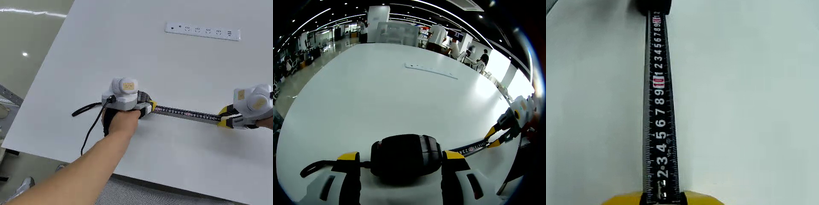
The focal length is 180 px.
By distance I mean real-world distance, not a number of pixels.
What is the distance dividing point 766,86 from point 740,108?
46mm

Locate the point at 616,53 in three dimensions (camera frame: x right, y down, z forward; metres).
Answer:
(-0.075, -0.057, 0.187)

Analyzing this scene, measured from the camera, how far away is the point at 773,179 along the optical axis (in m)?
0.134

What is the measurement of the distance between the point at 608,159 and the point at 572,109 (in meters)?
0.066

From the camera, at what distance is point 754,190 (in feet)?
0.423

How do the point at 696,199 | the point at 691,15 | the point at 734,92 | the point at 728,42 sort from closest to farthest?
1. the point at 696,199
2. the point at 734,92
3. the point at 728,42
4. the point at 691,15

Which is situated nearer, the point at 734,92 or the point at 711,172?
the point at 711,172

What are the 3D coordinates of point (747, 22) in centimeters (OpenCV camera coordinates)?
(10.0, -11.9, 23.4)

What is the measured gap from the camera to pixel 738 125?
0.156m

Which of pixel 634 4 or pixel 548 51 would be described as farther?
pixel 634 4

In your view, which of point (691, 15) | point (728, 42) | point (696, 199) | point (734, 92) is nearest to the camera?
point (696, 199)

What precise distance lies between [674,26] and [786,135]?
0.606ft

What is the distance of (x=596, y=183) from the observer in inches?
4.77

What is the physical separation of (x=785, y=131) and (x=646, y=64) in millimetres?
158

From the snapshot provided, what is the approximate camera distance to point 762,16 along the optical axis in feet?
0.820

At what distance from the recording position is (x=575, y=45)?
0.194 metres

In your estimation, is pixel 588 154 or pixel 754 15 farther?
pixel 754 15

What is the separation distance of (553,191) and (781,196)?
20.8cm

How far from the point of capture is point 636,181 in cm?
12.6

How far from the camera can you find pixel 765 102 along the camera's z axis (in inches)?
6.70

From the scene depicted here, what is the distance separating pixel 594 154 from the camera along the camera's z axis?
0.435 feet

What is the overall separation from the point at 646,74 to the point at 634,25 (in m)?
0.094

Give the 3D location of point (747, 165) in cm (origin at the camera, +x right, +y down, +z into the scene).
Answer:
(5.8, 5.3, 13.9)
